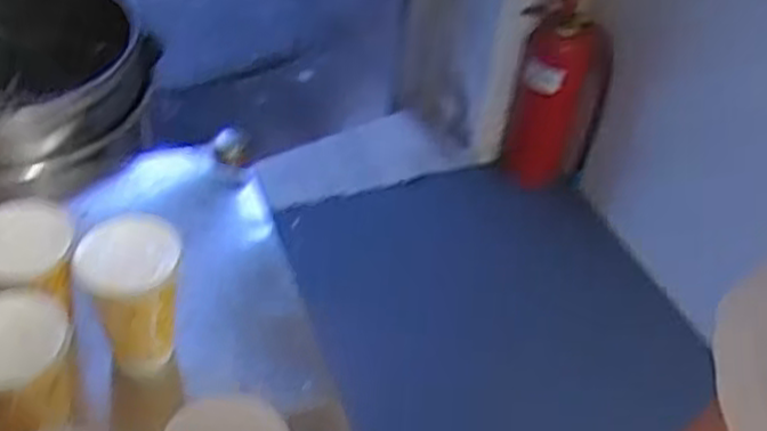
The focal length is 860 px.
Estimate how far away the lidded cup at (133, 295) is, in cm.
66.7
